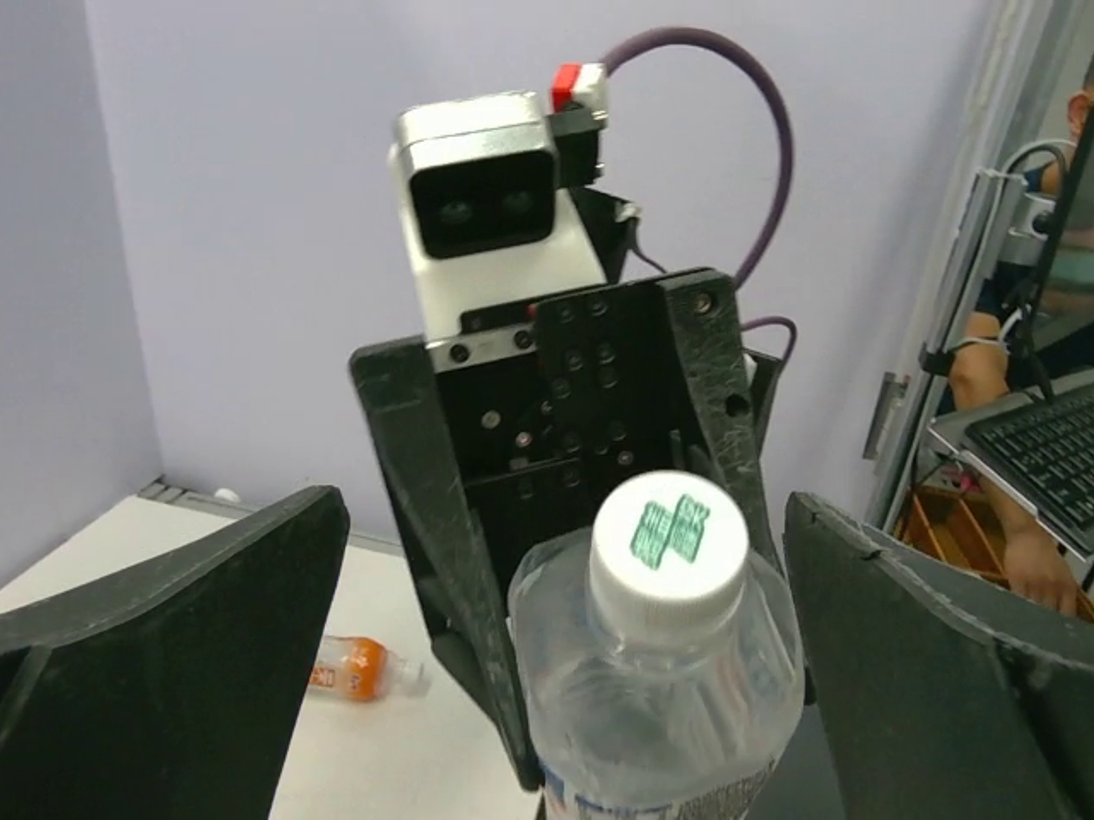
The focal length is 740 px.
Q1. In a depth image where larger numbers mean farther from the camera, which would have the smaller value, the white cap at <669, 530> or the orange bottle at <363, 670>?
A1. the white cap

Q2. If I want a cropped picture showing the orange bottle at <363, 670> without the white cap at <669, 530>, should I cut from the left or right side?
A2. right

Q3. Starting at the white cap at <669, 530> in the picture, which direction, right or left, leads horizontally to the orange bottle at <363, 670>?
A3. left

